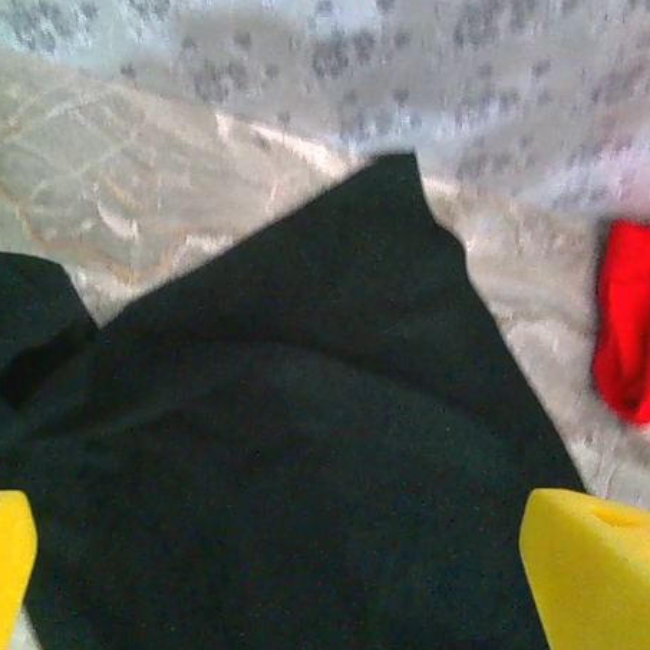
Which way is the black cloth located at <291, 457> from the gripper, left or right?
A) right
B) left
A)
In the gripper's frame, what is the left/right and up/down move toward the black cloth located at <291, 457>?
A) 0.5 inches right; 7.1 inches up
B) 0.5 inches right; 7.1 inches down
B)
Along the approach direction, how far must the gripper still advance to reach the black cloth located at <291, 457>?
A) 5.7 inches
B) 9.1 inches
B)
